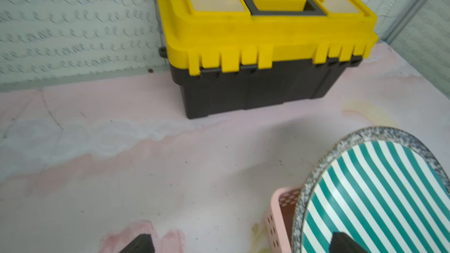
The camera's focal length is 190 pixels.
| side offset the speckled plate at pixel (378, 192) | right 19 centimetres |
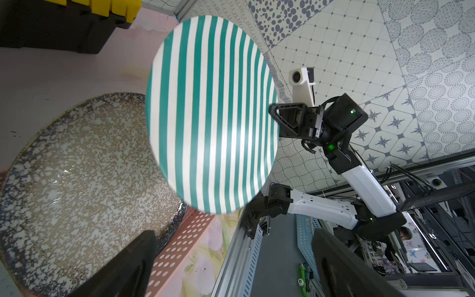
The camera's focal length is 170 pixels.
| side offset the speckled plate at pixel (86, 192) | left 19 centimetres |
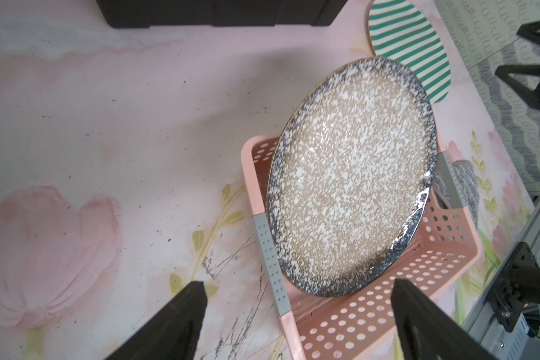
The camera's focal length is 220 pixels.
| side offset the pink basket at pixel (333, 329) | right 4 centimetres |
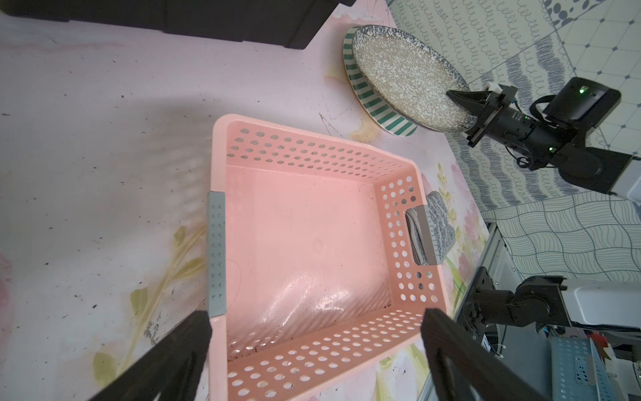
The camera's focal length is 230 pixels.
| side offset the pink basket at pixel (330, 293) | right 2 centimetres |
